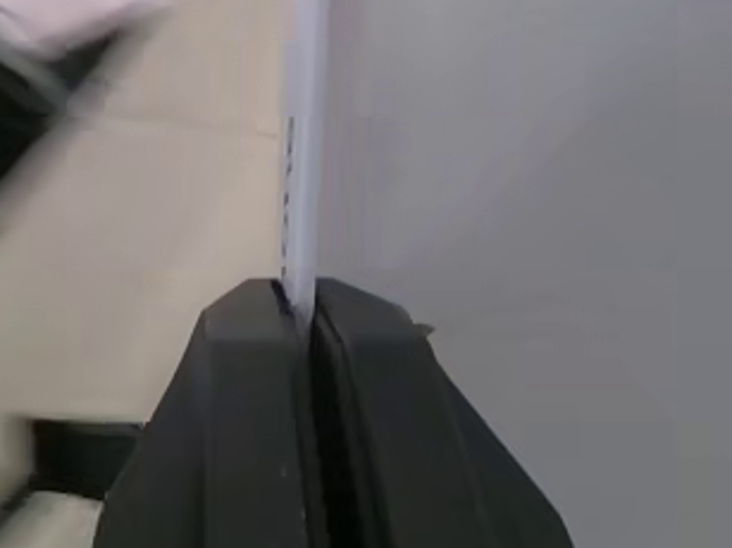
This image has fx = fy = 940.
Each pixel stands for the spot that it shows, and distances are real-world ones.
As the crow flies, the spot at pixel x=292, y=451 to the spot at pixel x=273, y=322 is 1.8 centimeters.
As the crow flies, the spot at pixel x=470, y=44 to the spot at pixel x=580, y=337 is 3.8 centimeters.
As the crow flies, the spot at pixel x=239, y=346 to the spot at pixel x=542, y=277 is 5.2 centimeters.
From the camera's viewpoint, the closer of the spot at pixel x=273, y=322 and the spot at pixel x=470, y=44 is the spot at pixel x=273, y=322.
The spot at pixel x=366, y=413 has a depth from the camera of 7.1 centimeters.
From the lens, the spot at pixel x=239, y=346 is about 7.9 centimeters away.
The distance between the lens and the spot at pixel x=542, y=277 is 11.9 centimeters.
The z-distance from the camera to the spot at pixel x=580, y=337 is 12.1 centimeters.
